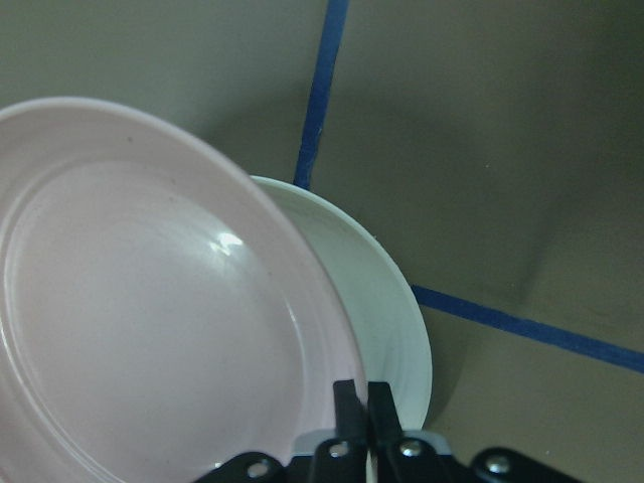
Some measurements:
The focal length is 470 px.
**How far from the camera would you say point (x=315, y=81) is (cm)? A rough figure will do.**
24 centimetres.

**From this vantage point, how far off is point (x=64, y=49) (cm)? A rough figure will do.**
27 centimetres.

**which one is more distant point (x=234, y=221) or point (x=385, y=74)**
Point (x=385, y=74).

